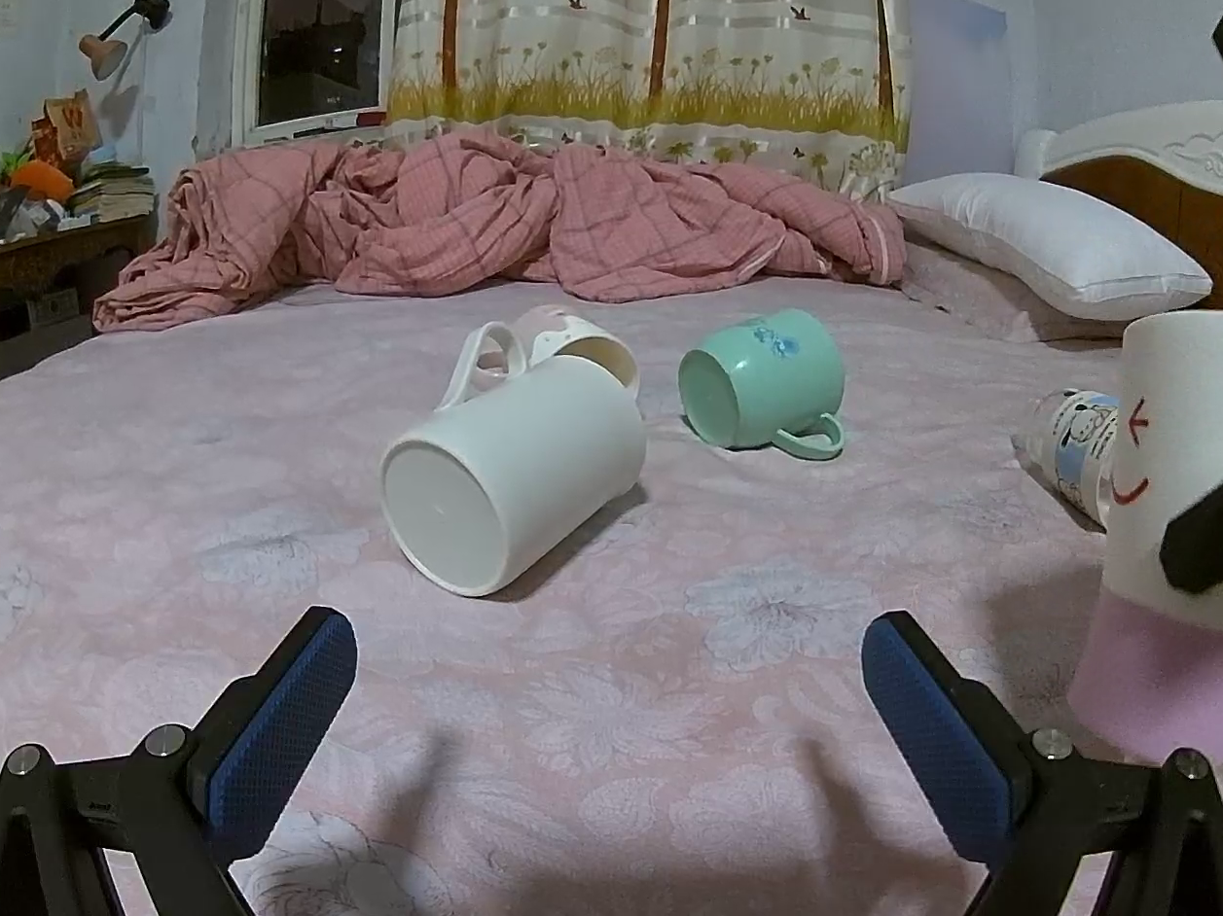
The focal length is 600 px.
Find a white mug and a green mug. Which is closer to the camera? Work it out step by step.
White mug: at (512, 470), depth ≈ 22.9 cm
Green mug: at (763, 382), depth ≈ 37.6 cm
Depths: 22.9 < 37.6
Closer: white mug
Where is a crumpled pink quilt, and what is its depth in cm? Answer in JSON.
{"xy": [490, 218], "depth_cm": 94.9}
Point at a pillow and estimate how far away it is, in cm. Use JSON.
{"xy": [1046, 246], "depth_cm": 69.9}
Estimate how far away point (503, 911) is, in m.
0.11
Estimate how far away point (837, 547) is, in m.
0.28
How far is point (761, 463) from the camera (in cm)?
38.3
